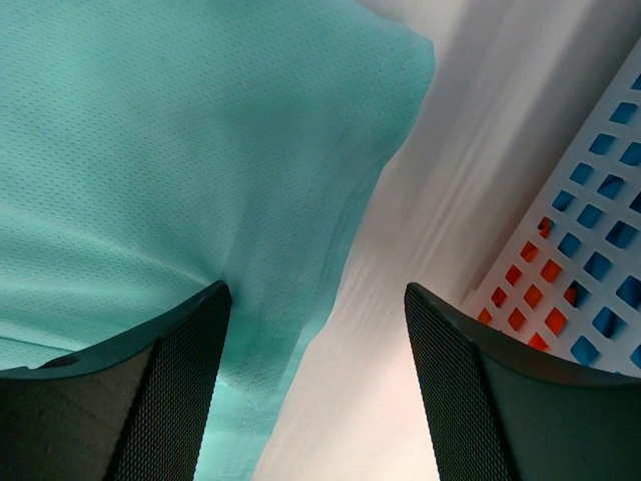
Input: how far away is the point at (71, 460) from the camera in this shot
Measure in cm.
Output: 6.0 cm
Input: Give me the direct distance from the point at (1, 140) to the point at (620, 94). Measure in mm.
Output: 190 mm
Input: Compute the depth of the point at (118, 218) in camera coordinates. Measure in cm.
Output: 11.9 cm
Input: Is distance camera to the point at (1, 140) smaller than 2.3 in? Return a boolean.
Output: false
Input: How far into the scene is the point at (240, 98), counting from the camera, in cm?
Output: 11.1 cm
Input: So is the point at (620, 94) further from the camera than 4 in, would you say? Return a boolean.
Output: true
